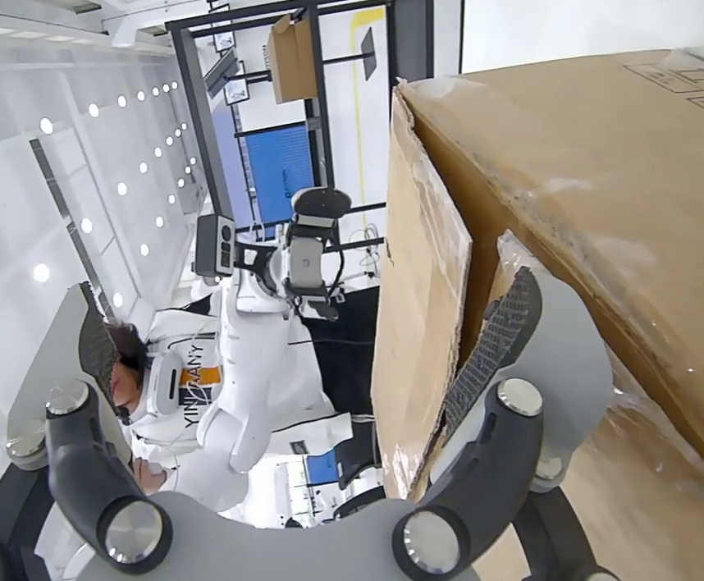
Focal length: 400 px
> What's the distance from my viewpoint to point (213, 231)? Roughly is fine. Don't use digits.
Thirty-nine centimetres
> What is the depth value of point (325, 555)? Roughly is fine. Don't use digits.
Six centimetres
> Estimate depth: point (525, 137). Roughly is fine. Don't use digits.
Fourteen centimetres
